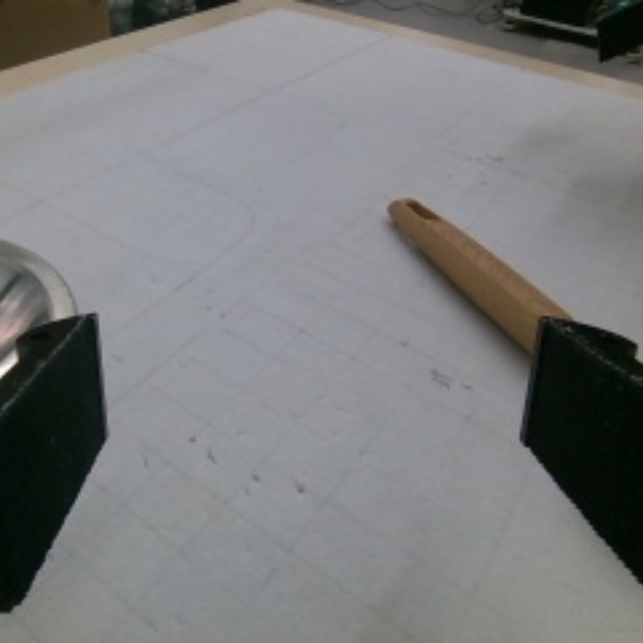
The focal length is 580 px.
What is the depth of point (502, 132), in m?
0.394
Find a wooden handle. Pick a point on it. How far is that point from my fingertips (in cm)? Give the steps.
Where the fingertips would meet: pixel (310, 354), depth ≈ 11.2 cm
Wooden handle: pixel (499, 290), depth ≈ 23.2 cm
Ahead = object depth − fingertip depth = 23.2 − 11.2 = 12.0 cm
Right of the fingertips ≈ 8.8 cm
Down from the fingertips ≈ -1.8 cm
Distance = √(ahead² + right² + down²) = √(12.0² + 8.8² + (-1.8)²) = 15.0 cm
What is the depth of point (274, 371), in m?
0.215
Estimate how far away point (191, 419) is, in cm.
19.6
